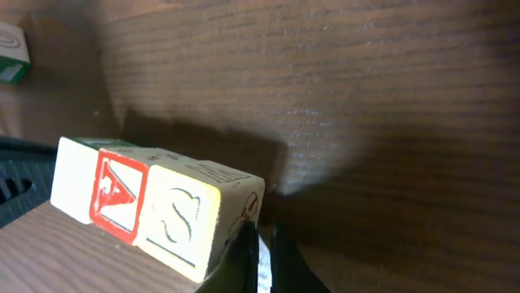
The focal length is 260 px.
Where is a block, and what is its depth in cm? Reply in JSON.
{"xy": [15, 62], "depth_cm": 18.0}
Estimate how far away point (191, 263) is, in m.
0.079
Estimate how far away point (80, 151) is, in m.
0.103
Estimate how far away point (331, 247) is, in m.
0.090
